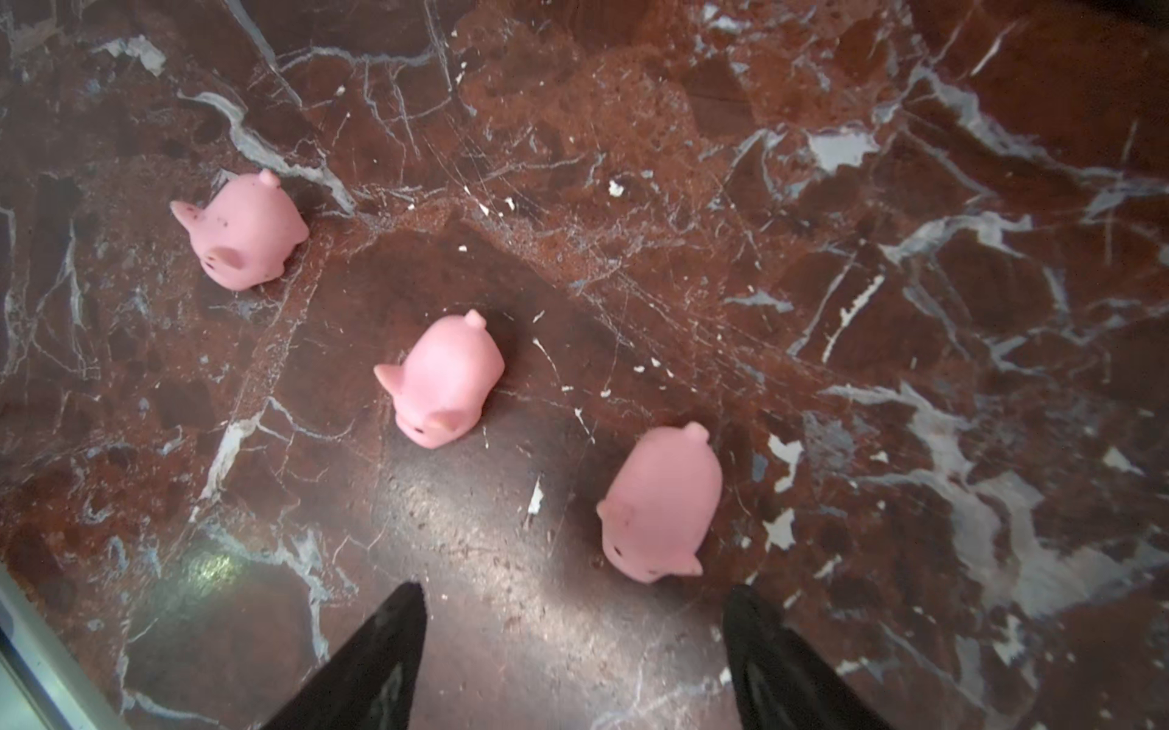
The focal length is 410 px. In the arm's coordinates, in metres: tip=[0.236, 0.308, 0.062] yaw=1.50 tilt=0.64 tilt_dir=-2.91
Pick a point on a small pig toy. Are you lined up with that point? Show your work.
Small pig toy: at (440, 386)
Going straight down, the gripper lands at: (597, 542)
Offset right in the picture ≈ -0.049 m
Offset up in the picture ≈ 0.051 m
Picture right, in the arm's axes = (cos(yaw), sin(yaw)) = (cos(1.50), sin(1.50)) = (0.071, 0.997)
Picture up, in the arm's axes = (-sin(yaw), cos(yaw)) = (-0.997, 0.071)
Move = offset right × picture right + offset up × picture up = -0.049 × (0.071, 0.997) + 0.051 × (-0.997, 0.071) = (-0.054, -0.045) m
Target = tip + move = (0.236, 0.308) + (-0.054, -0.045) = (0.182, 0.263) m
Distance to move = √((-0.054)² + (-0.045)²) = 0.070 m
Lined up (within 0.02 m)? 0.070 ≥ 0.02, so no
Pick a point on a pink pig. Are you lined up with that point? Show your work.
Pink pig: at (655, 510)
Going straight down, the gripper lands at: (597, 542)
Offset right in the picture ≈ 0.020 m
Offset up in the picture ≈ 0.015 m
Picture right, in the arm's axes = (cos(yaw), sin(yaw)) = (cos(1.50), sin(1.50)) = (0.071, 0.997)
Picture up, in the arm's axes = (-sin(yaw), cos(yaw)) = (-0.997, 0.071)
Move = offset right × picture right + offset up × picture up = 0.020 × (0.071, 0.997) + 0.015 × (-0.997, 0.071) = (-0.014, 0.021) m
Target = tip + move = (0.236, 0.308) + (-0.014, 0.021) = (0.222, 0.329) m
Distance to move = √((-0.014)² + 0.021²) = 0.025 m
Lined up (within 0.02 m)? 0.025 ≥ 0.02, so no
